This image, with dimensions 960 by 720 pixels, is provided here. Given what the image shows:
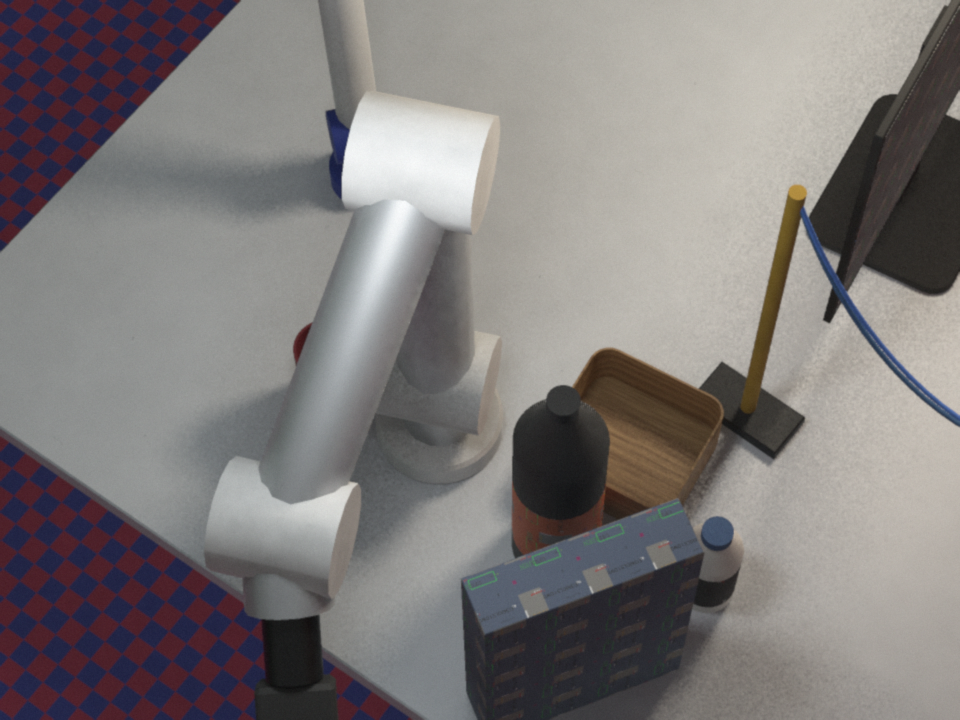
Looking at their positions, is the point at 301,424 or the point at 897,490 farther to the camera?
the point at 897,490

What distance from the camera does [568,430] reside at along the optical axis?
178.7 centimetres

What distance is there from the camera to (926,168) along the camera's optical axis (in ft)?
7.352

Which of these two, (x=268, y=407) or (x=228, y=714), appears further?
(x=228, y=714)

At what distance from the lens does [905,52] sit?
2.328 metres

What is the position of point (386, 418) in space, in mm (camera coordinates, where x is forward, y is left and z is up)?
(2073, 95, -59)

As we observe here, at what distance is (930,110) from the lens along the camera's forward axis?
6.513 ft

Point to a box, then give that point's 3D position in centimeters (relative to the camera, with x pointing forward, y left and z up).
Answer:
[581,617], at (174.6, -8.7, -22.0)

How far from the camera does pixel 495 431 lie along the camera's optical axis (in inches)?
81.31

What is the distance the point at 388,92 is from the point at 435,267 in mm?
609

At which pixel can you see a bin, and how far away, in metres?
(648, 430), 2.099 metres

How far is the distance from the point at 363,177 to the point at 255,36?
30.29 inches

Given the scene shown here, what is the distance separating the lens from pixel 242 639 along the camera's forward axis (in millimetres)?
2781

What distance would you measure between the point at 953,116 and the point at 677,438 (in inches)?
20.38

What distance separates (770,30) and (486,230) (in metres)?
0.422

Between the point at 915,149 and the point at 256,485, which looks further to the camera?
the point at 915,149

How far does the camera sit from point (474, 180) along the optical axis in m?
1.615

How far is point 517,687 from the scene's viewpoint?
1.839 metres

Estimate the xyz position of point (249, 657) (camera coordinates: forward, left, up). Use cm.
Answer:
(276.9, 31.2, -40.3)
